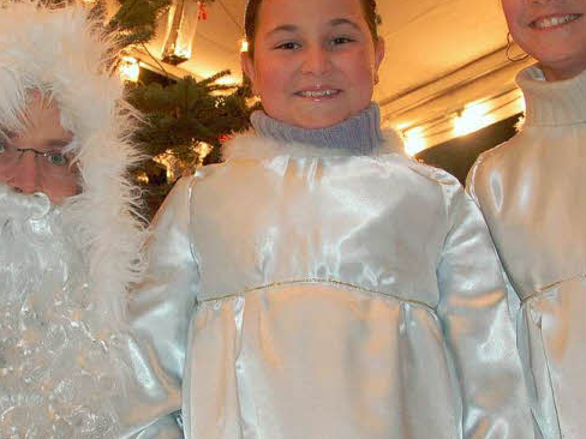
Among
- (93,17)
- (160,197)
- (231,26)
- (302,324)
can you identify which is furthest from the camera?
(231,26)

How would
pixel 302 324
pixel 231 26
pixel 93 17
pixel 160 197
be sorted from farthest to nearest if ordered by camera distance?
pixel 231 26 → pixel 160 197 → pixel 93 17 → pixel 302 324

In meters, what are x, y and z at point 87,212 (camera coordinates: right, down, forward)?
(-0.46, -0.01, 1.82)

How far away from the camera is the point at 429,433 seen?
1.72 m

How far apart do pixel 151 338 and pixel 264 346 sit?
0.28 m

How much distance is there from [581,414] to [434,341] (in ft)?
1.16

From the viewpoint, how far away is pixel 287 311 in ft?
5.74

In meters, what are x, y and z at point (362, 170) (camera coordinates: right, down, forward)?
(0.15, -0.11, 1.88)

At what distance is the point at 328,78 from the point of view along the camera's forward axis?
1.93m

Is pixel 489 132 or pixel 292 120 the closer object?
pixel 292 120

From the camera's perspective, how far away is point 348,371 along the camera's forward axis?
1.70 metres

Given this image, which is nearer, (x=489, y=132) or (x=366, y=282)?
(x=366, y=282)

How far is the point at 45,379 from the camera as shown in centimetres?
174

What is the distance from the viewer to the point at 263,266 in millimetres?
1807

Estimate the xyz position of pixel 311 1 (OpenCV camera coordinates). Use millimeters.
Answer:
(42, -519, 1969)

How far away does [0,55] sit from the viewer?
180 cm

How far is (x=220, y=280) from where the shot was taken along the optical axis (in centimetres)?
184

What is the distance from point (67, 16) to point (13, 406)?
92cm

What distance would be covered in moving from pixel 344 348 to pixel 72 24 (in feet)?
3.26

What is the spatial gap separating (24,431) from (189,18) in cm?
227

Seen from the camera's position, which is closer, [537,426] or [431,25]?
[537,426]

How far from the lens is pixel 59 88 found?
186 cm

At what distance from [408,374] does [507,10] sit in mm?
953
